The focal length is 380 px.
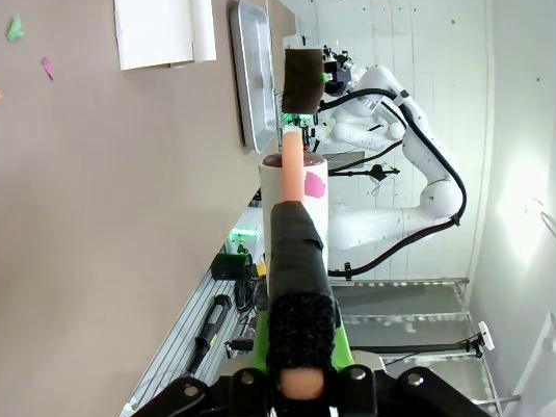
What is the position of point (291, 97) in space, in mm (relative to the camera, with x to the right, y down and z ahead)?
(34, -276, 911)

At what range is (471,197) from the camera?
3727mm

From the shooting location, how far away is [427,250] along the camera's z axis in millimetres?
4120

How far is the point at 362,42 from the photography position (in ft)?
11.340

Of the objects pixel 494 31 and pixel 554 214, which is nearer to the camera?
pixel 554 214

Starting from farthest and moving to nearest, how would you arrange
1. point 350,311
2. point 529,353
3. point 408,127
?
point 350,311 → point 529,353 → point 408,127

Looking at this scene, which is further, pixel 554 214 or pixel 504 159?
pixel 504 159

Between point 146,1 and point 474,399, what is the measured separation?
12.202ft

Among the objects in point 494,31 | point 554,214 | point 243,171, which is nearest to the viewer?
point 243,171

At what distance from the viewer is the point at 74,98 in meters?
0.296

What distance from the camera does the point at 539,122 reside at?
2388mm

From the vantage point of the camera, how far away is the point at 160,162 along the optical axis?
0.469 meters

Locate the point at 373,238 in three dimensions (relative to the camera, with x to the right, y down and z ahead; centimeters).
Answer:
(27.6, 8.7, 106.6)

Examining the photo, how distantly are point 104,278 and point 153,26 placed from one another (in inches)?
10.76

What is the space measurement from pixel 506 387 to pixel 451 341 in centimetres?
82.8

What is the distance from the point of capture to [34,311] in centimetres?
24.8

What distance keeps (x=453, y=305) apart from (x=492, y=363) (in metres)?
0.945

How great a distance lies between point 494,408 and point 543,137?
2.335 m

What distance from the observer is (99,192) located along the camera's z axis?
34.1 cm

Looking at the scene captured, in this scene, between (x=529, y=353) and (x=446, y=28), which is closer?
(x=529, y=353)

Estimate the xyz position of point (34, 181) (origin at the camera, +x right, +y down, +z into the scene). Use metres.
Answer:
(-0.191, -0.022, 0.255)

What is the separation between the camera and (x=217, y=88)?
0.673m

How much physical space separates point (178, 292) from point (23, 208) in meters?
0.301
